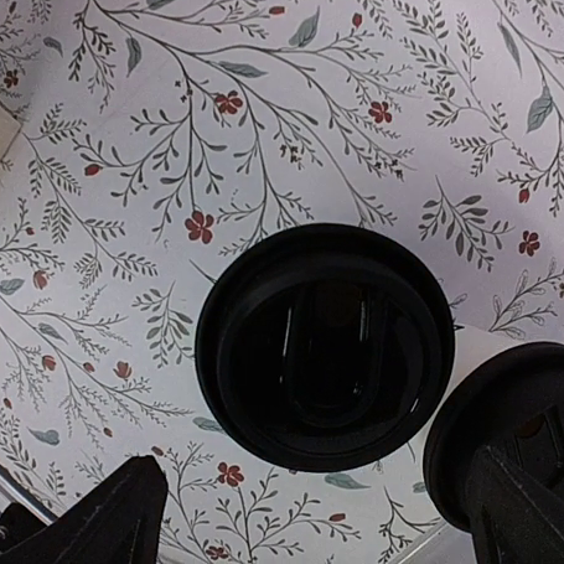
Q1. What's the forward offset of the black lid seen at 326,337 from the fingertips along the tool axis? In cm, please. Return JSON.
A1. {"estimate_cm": 4.2}

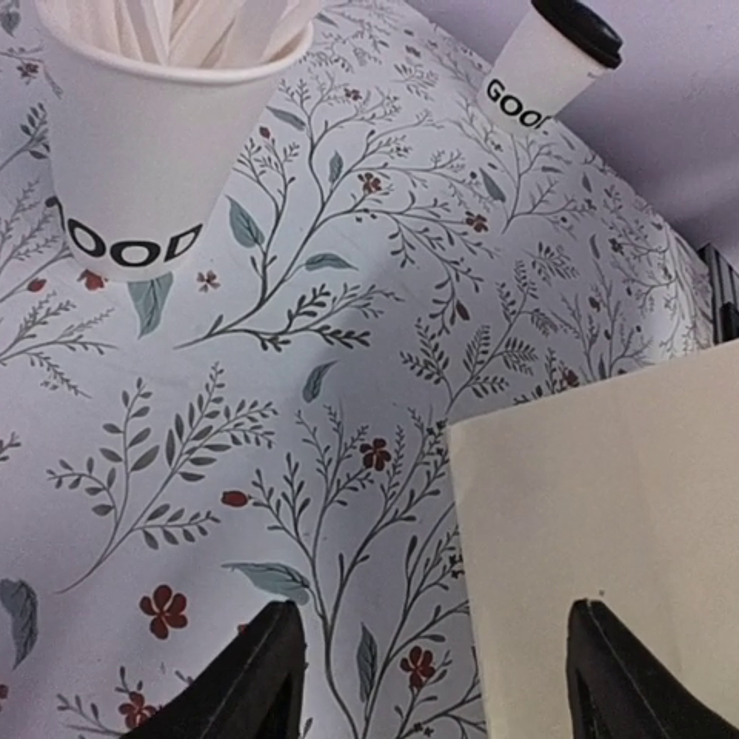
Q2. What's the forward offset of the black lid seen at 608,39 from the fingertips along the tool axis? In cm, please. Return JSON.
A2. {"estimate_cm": 35.2}

